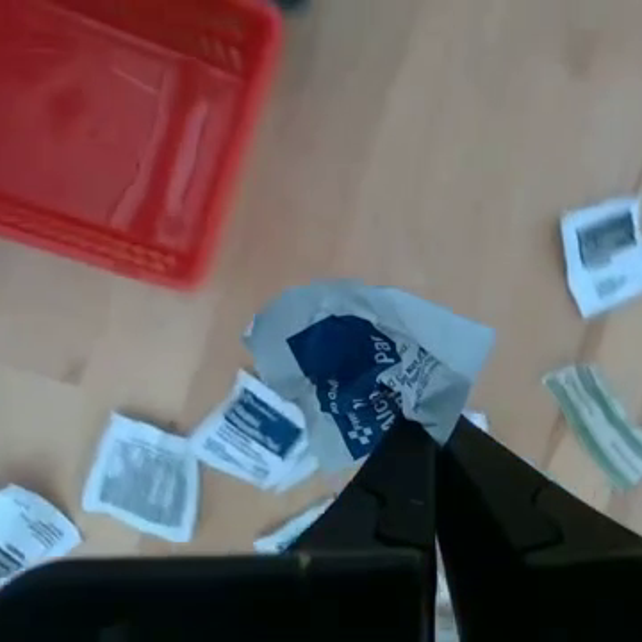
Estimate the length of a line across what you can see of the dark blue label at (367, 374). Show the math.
Physical size ~ 1.8 cm
Endpoints: (317, 401), (398, 359)
Size in the image = sqrt((398 - 317)**2 + (401 - 359)**2) = 91 px
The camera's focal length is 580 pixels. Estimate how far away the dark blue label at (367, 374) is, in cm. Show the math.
Depth = focal length * physical size / size in the image = 580 * 1.8 / 91 = 11.5 cm
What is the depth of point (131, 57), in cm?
25.6
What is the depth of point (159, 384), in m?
0.271
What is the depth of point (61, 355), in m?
0.263
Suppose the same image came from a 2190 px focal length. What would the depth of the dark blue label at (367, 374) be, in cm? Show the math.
Depth = focal length * physical size / size in the image = 2190 * 1.8 / 91 = 43.3 cm
